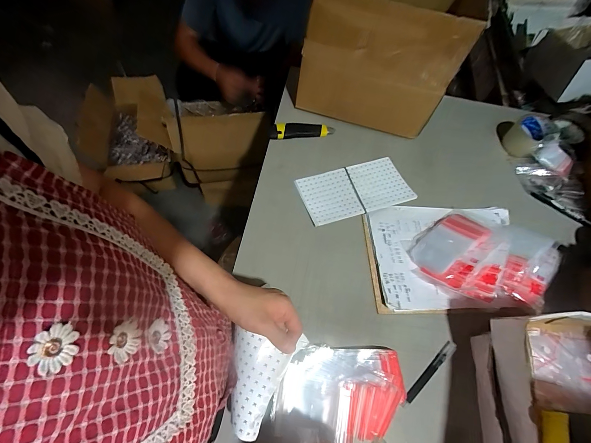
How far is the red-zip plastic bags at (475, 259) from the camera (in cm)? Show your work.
Edges: (413, 242), (553, 278)
Physical size across the line of sight ≈ 27.1 cm
Apparent size = sqrt((553 - 413)^2 + (278 - 242)^2) = 145 px
Focal length ≈ 280 px
Depth = focal length * physical size / apparent size = 280 * 27.1 / 145 = 52.3 cm
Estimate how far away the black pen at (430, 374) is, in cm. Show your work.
Edges: (453, 343), (404, 403)
Physical size across the line of sight ≈ 12.5 cm
Apparent size = sqrt((453 - 404)^2 + (403 - 343)^2) = 77 px
Depth = focal length * physical size / apparent size = 280 * 12.5 / 77 = 45.5 cm
